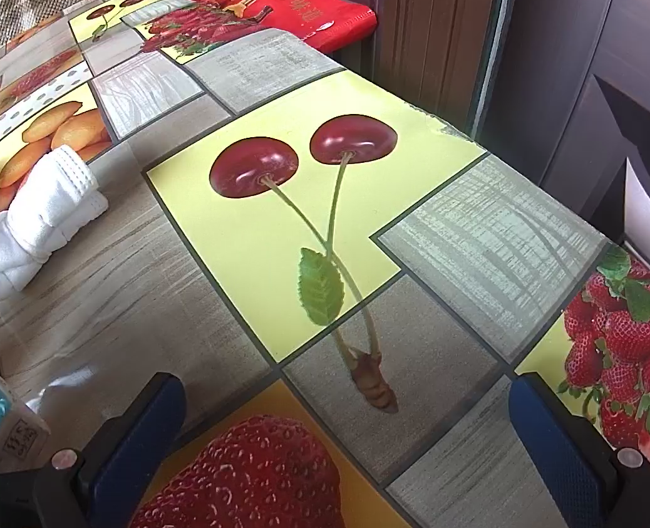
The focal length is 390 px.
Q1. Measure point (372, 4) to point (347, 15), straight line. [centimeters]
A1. 4.5cm

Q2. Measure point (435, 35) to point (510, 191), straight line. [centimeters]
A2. 20.6cm

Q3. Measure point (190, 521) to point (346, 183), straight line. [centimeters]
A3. 13.3cm

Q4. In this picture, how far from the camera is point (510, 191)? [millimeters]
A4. 146mm

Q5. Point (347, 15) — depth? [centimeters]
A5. 47.4cm

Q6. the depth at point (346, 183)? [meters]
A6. 0.154m

